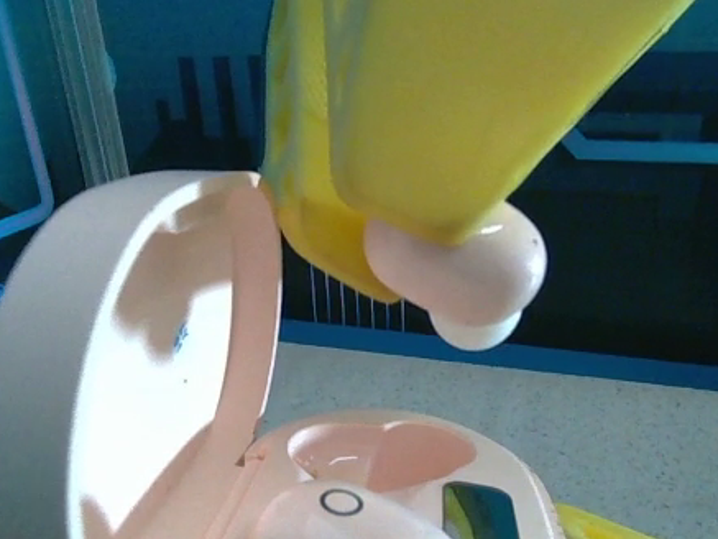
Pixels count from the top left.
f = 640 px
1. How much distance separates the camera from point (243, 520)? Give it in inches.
2.6 inches
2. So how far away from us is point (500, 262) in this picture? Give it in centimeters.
6.8 centimeters
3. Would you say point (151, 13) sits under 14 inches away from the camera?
no
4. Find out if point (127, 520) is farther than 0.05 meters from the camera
yes
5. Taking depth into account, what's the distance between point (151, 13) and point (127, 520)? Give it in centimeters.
72.9 centimeters
